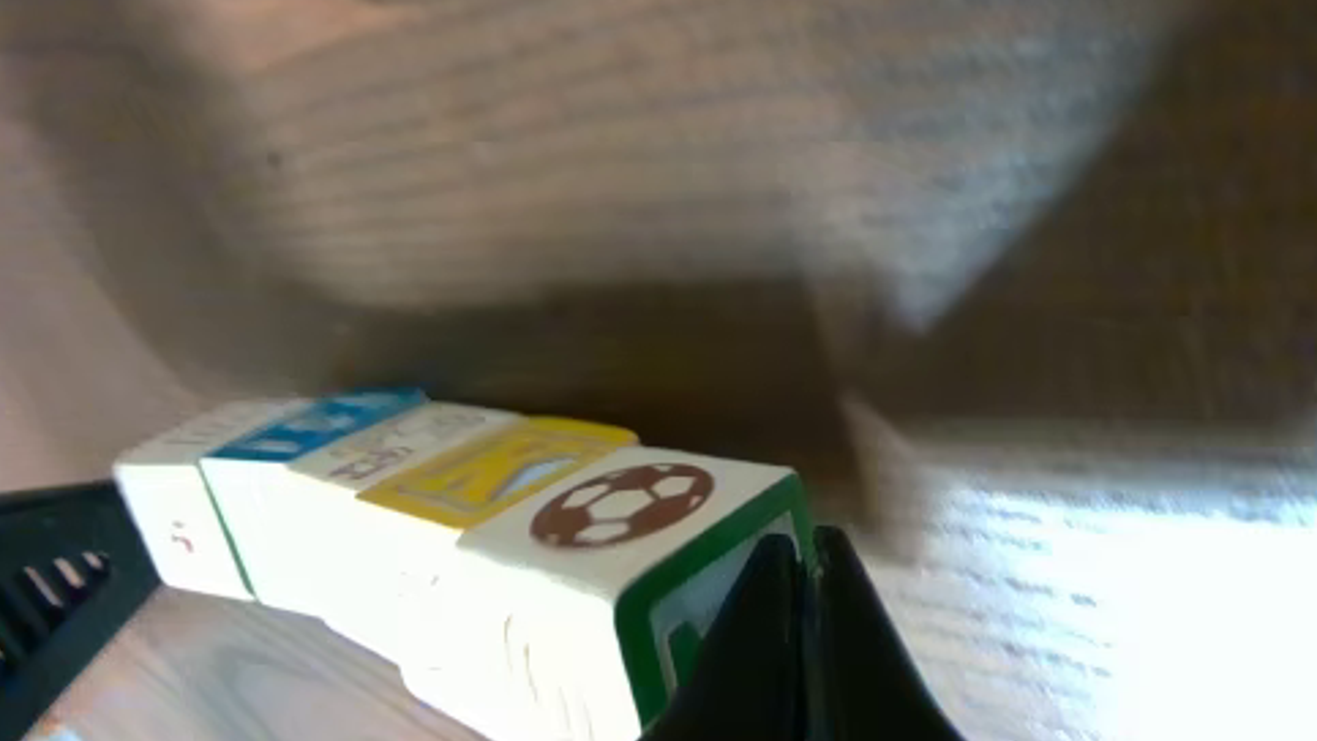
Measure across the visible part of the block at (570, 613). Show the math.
True size: about 4.4 cm
Edge pixels: (472, 722), (712, 458)
Apparent size = sqrt((712 - 472)^2 + (722 - 458)^2) = 357 px
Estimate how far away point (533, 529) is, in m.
0.10
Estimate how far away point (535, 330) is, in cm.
14.1
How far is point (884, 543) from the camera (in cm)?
11.4
